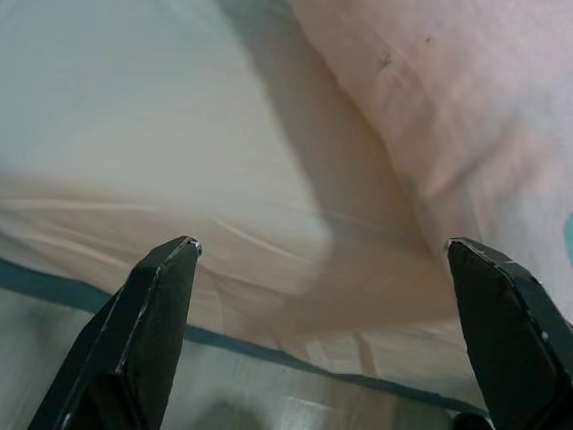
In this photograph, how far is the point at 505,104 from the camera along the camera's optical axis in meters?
0.19

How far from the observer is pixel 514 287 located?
81mm

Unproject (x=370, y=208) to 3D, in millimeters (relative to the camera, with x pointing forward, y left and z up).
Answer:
(306, -62, 4)

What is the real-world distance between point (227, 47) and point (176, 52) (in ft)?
0.16

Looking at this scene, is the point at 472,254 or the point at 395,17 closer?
the point at 472,254

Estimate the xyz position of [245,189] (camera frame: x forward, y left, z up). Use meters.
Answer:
(0.317, 0.031, 0.019)

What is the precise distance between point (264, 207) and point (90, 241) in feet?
0.62

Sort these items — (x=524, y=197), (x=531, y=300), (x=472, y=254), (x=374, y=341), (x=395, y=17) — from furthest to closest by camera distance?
(x=374, y=341), (x=395, y=17), (x=524, y=197), (x=472, y=254), (x=531, y=300)

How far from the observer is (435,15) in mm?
222

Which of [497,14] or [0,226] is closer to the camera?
[497,14]

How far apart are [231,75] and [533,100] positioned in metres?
0.27

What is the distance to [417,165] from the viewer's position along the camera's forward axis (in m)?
0.23

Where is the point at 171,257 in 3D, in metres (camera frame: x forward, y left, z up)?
(0.093, 0.026, -0.010)

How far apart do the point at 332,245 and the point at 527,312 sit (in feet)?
0.78

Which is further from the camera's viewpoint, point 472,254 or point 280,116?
point 280,116

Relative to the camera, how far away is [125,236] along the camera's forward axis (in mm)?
371

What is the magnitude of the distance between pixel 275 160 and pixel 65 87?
8.00 inches

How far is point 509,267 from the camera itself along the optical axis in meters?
0.09

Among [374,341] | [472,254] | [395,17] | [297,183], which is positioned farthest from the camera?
[374,341]

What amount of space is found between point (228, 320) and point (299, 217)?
0.21m

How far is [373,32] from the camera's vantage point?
0.25 m

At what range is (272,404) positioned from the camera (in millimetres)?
654

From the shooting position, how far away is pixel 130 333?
0.07 metres
